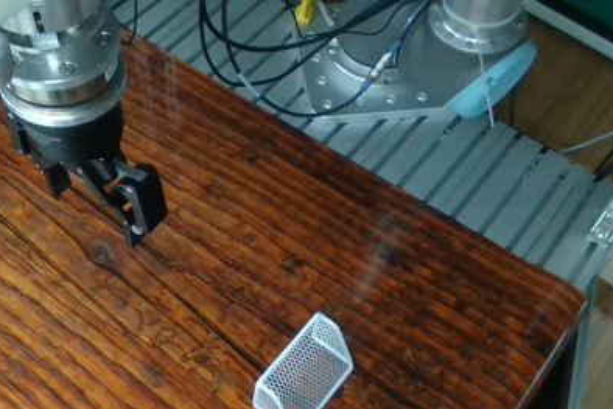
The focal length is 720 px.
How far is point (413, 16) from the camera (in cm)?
89.4
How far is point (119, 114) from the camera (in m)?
0.531
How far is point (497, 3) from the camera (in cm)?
77.2
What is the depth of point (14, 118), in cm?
58.3
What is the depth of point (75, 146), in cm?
51.8
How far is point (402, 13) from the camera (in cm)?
90.1
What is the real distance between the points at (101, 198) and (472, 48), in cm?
49.8
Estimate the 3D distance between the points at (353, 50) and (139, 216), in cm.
55.2
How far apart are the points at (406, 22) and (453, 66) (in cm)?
9.0
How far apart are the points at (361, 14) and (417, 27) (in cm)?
8.2
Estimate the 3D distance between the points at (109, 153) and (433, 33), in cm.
49.8
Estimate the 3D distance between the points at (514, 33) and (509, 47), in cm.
1.6
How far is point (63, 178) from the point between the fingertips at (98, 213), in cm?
4.6
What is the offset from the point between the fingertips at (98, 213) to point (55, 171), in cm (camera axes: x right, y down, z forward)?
-3.6, -3.6, -1.2
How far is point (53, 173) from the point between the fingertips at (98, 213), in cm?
5.3
